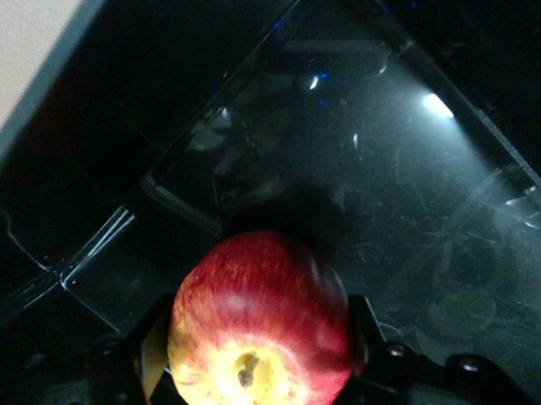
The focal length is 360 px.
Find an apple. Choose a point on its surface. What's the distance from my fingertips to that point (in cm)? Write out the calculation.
Where the fingertips would meet: pixel (262, 321), depth ≈ 16.4 cm
Apple: pixel (260, 337), depth ≈ 12.0 cm
Forward = object depth − fingertip depth = 12.0 − 16.4 = -4.4 cm
Right of the fingertips ≈ 0.2 cm
Down from the fingertips ≈ -1.1 cm
Distance = √(forward² + right² + down²) = √((-4.4)² + 0.2² + (-1.1)²) = 4.5 cm
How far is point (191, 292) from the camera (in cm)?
13.2
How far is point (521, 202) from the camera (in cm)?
16.1
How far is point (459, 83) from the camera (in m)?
0.148
